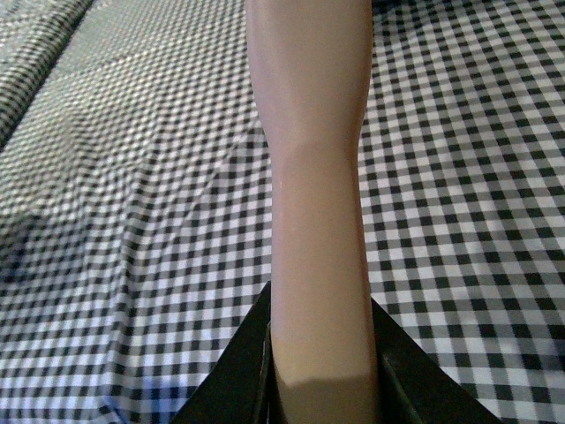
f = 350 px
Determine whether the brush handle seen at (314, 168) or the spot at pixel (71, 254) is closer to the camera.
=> The brush handle seen at (314, 168), it seems.
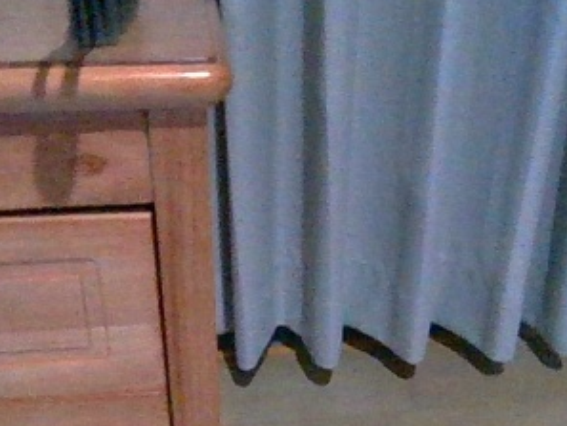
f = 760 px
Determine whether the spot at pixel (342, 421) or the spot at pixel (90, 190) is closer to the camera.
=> The spot at pixel (90, 190), it seems.
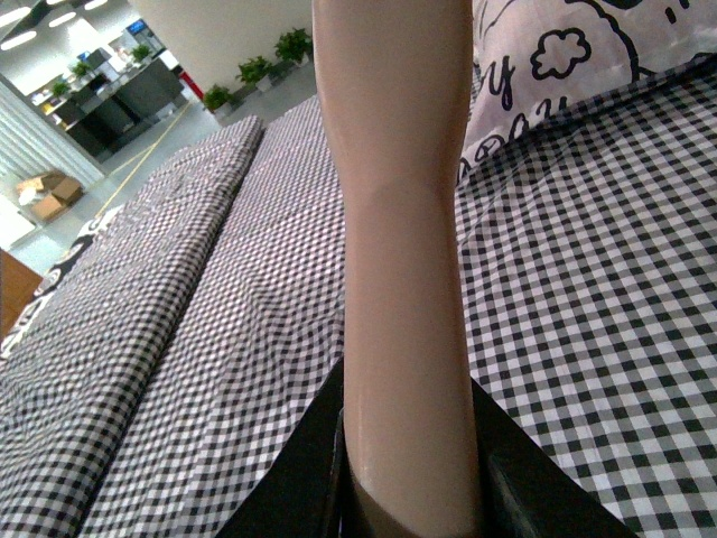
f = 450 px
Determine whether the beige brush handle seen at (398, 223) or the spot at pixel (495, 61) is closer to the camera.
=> The beige brush handle seen at (398, 223), it seems.
